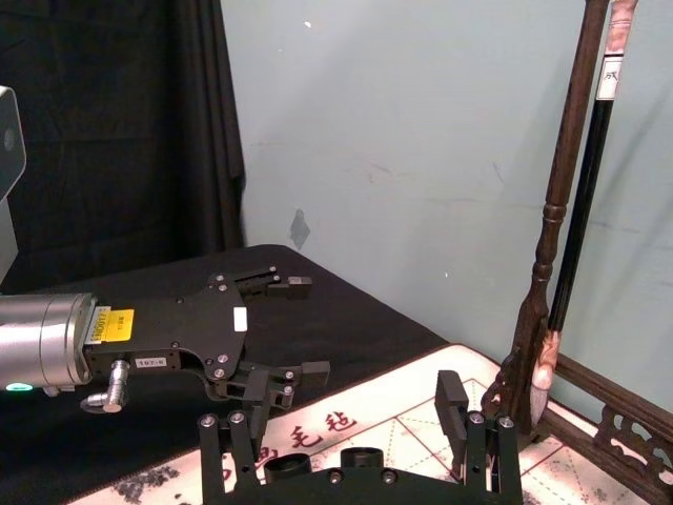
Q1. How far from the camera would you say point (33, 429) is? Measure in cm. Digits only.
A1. 33.3

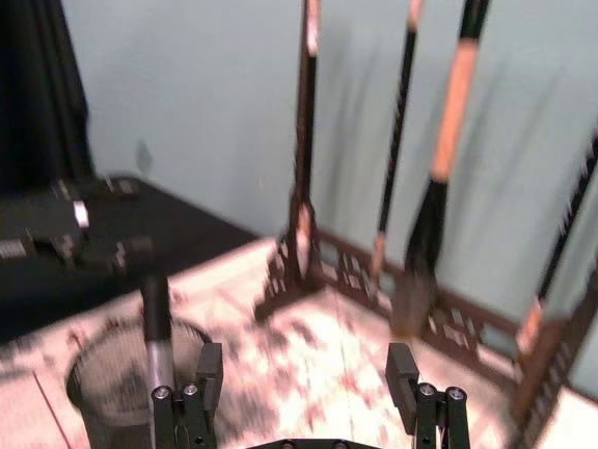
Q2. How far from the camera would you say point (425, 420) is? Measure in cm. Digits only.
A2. 13.7

